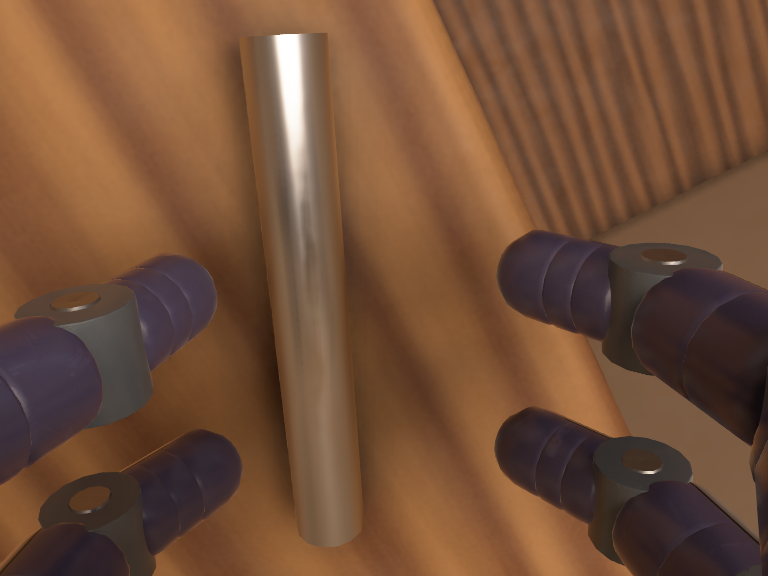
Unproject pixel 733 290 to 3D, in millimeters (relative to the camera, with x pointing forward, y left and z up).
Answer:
(102, -54, 0)

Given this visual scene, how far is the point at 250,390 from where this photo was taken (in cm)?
21.1

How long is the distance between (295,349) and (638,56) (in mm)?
928

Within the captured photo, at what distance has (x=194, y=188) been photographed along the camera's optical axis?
0.616ft

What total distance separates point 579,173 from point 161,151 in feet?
2.981

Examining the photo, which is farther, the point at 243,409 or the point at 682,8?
the point at 682,8

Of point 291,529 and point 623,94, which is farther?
point 623,94

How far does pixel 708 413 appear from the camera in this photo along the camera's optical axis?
0.101m

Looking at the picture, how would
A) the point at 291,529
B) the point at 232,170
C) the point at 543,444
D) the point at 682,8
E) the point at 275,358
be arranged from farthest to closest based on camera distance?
the point at 682,8
the point at 291,529
the point at 275,358
the point at 232,170
the point at 543,444

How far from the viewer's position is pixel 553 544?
23.9cm

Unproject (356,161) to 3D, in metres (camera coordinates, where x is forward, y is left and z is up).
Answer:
(0.187, 0.008, 0.036)

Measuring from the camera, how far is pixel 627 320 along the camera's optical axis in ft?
0.390

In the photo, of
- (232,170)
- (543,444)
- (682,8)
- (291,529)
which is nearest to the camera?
(543,444)

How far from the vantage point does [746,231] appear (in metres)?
0.843

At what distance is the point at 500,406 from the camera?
0.218 m

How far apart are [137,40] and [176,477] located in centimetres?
11.1

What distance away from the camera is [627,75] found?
3.147ft

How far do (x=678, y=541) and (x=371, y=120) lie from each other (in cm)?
12.5

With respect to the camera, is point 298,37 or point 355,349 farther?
point 355,349

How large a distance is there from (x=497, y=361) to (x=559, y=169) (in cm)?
84.9

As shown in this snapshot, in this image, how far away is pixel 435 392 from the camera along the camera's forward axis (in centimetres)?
21.5

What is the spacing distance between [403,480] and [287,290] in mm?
87

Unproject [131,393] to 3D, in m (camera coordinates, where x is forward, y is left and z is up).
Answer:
(0.115, 0.044, -0.018)
